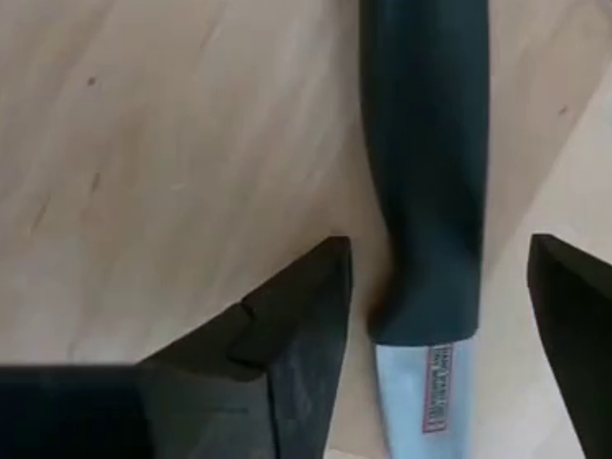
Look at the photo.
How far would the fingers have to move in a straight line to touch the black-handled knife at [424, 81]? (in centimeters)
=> 4 centimeters.
